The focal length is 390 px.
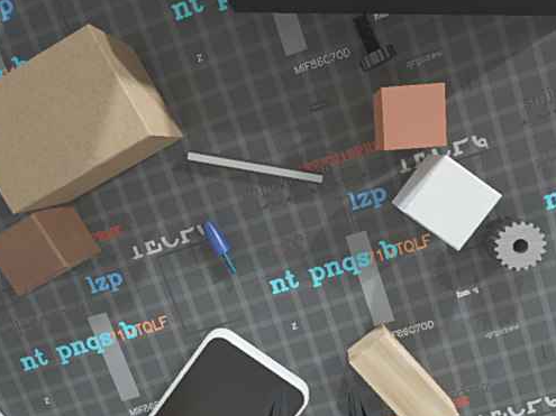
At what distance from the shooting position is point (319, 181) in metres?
0.219

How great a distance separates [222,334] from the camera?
0.239m

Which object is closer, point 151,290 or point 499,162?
point 499,162

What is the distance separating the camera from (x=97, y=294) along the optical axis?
25.1 centimetres

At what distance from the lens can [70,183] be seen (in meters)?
0.198

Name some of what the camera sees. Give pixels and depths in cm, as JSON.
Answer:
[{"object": "block", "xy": [401, 382], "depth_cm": 22.4}, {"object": "plug", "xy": [218, 242], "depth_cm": 22.9}, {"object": "phone", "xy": [213, 406], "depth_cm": 24.6}, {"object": "cube", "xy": [446, 199], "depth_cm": 18.6}, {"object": "gear", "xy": [504, 238], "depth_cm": 20.2}, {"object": "bolt", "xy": [372, 45], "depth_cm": 19.9}]

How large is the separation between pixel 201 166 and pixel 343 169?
3.24 inches

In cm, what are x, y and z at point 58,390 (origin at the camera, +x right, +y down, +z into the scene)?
(-13.8, 11.6, 26.5)

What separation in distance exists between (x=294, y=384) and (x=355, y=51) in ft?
0.649

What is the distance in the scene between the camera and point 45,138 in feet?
0.632

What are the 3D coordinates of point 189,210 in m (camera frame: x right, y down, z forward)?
(-0.052, 0.001, 0.236)

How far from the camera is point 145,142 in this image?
0.641 ft

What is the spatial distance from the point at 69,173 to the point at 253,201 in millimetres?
94

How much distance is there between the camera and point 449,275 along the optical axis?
226 millimetres

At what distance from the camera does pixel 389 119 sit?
187 mm

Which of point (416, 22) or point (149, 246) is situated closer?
point (416, 22)

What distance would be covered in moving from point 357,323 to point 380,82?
143mm
